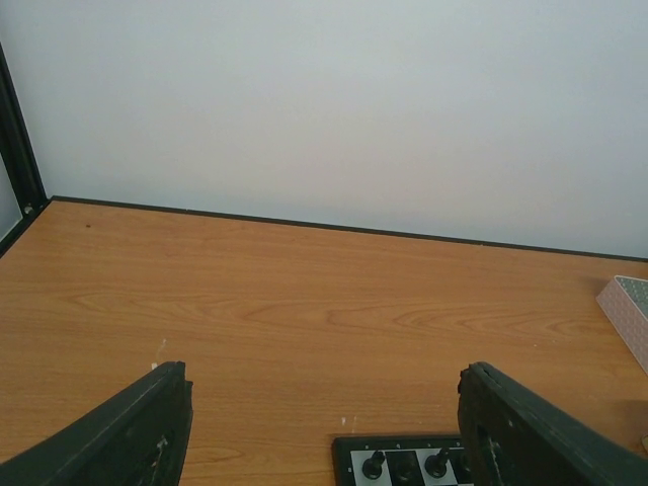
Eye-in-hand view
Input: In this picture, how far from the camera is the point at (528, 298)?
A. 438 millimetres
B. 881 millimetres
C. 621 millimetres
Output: C. 621 millimetres
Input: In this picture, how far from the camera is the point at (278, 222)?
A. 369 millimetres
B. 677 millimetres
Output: B. 677 millimetres
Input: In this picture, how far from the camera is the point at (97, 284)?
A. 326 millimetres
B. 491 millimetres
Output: B. 491 millimetres
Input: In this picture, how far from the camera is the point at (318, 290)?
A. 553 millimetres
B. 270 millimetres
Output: A. 553 millimetres
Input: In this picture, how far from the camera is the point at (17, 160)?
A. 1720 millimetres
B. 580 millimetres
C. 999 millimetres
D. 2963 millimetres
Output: B. 580 millimetres
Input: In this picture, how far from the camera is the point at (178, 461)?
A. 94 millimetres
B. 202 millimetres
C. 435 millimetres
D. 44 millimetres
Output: A. 94 millimetres
